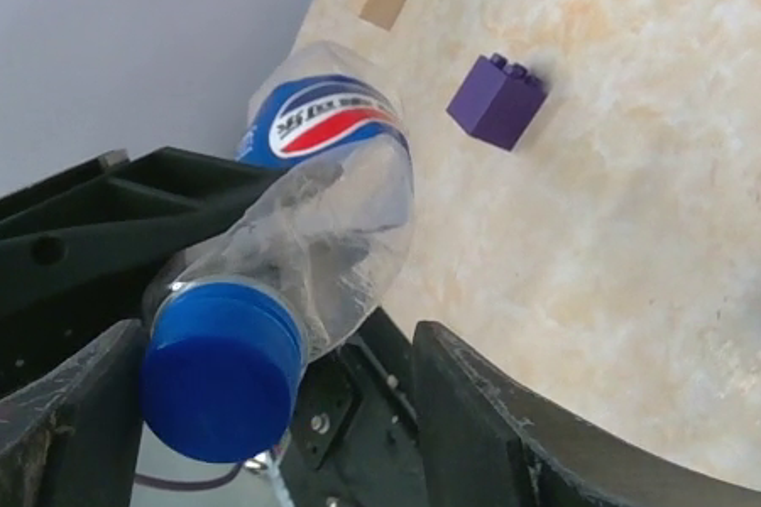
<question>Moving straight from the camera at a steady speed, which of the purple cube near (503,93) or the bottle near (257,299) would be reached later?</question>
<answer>the purple cube</answer>
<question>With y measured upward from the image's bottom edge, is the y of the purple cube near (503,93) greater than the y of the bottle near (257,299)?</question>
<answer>yes</answer>
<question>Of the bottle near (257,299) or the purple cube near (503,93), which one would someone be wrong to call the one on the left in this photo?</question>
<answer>the purple cube</answer>
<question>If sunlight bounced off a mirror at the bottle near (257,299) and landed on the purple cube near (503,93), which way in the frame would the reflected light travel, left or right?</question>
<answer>right</answer>
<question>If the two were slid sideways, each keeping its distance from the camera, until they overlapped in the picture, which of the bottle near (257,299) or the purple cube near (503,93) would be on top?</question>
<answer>the bottle</answer>
